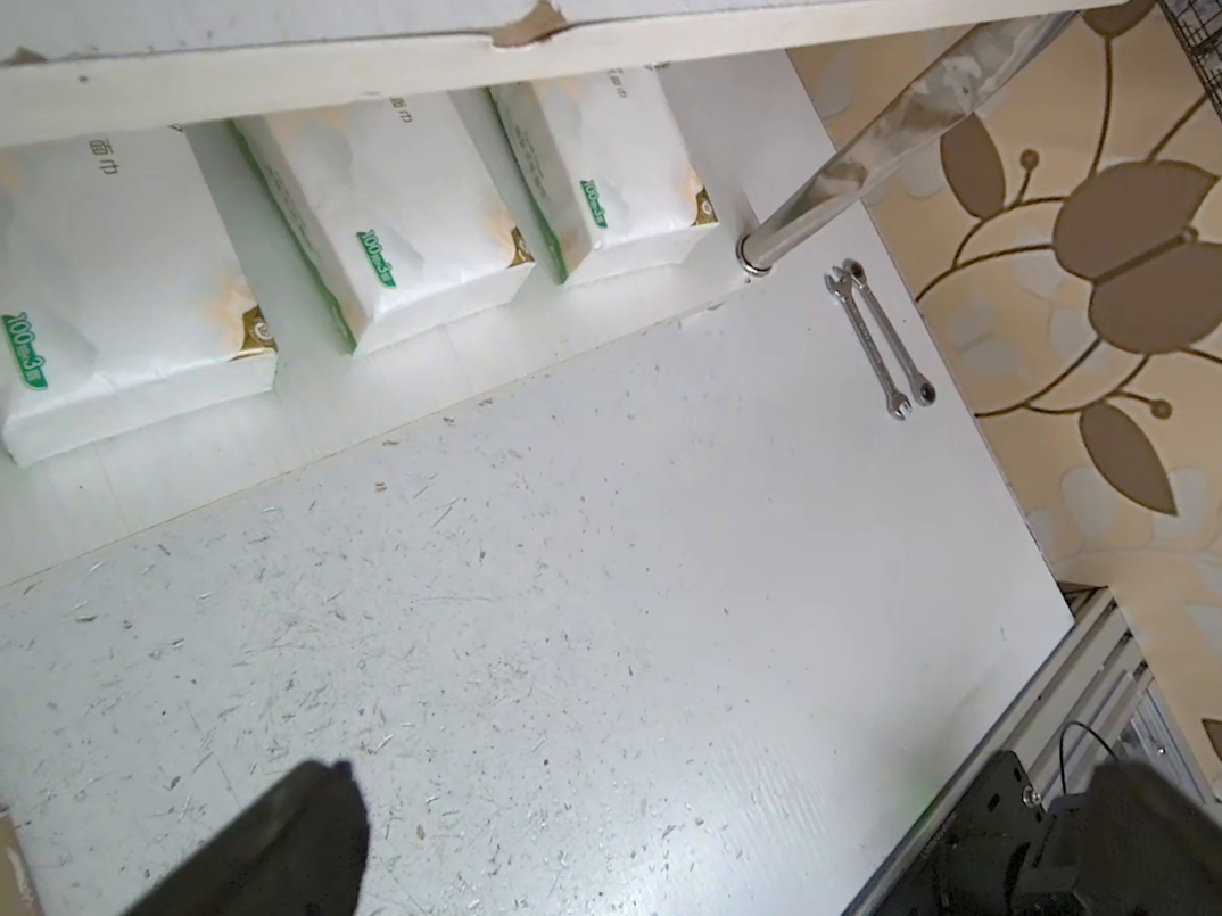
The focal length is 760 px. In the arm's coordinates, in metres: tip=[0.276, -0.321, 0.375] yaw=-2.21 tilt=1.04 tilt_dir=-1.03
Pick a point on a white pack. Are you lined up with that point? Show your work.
White pack: at (80, 245)
Going straight down, the gripper lands at: (323, 783)
Error right in the image ≈ -0.131 m
Error up in the image ≈ 0.167 m
Image right, in the arm's axes = (cos(yaw), sin(yaw)) = (cos(-2.21), sin(-2.21)) = (-0.597, -0.803)
Image up, in the arm's axes = (-sin(yaw), cos(yaw)) = (0.803, -0.597)
Move = error right × image right + error up × image up = -0.131 × (-0.597, -0.803) + 0.167 × (0.803, -0.597) = (0.212, 0.005) m
Goal = tip + move = (0.276, -0.321) + (0.212, 0.005) = (0.488, -0.316) m
Distance to move = √(0.212² + 0.005²) = 0.212 m
Lined up (within 0.02 m)? 0.212 ≥ 0.02, so no
